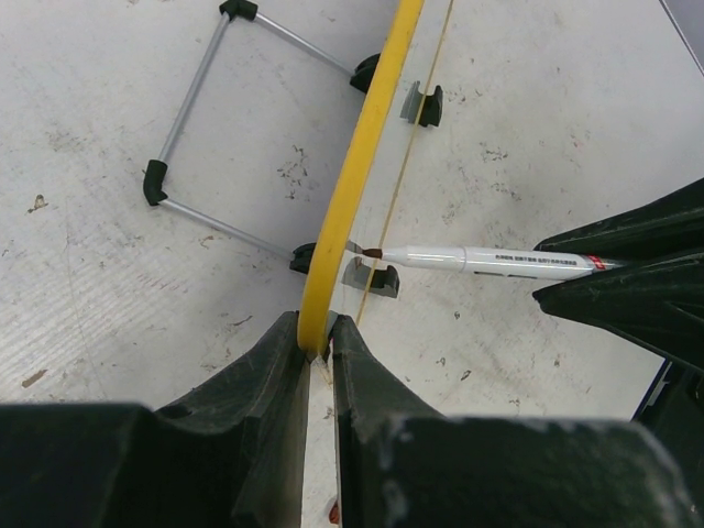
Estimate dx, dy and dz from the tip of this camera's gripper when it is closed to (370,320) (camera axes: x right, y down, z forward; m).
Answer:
(0.023, 0.020, 0.179)

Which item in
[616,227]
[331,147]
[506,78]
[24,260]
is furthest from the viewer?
[506,78]

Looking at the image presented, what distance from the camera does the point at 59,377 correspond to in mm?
241

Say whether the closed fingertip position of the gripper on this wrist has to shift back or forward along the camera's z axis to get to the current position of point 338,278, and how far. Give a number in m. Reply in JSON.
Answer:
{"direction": "back", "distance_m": 0.049}

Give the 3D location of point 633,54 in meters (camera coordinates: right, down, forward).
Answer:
(0.303, -0.226, 0.521)

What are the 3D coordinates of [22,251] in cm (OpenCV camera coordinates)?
(-17.3, -0.7, 24.2)

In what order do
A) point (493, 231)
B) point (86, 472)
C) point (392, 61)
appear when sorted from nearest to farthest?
point (86, 472)
point (392, 61)
point (493, 231)

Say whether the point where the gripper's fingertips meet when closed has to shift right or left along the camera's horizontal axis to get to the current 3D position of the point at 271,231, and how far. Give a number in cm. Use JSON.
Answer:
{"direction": "left", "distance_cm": 4.2}

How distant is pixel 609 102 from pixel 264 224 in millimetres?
392

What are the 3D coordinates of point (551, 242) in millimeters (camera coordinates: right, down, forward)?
(77, -8, 187)

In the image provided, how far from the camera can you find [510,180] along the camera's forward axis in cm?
41.0

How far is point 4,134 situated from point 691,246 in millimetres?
322

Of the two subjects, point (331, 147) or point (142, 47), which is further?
point (331, 147)

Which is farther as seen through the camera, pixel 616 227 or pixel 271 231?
pixel 271 231

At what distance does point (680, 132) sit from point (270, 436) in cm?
62.8

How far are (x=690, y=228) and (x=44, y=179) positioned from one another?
0.298 m

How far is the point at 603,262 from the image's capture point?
6.94 inches

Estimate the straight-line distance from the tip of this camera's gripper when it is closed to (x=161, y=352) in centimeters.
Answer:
15.5

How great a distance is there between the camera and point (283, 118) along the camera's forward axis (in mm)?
322

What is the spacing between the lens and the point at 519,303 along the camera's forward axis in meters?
0.393

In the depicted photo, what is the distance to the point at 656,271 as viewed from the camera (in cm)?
16.3

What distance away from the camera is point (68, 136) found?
26.1cm

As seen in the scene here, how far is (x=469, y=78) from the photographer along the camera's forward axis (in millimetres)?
406

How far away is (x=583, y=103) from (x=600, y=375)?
0.258 meters

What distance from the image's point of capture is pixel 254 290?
29.5cm

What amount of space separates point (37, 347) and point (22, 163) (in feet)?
0.324
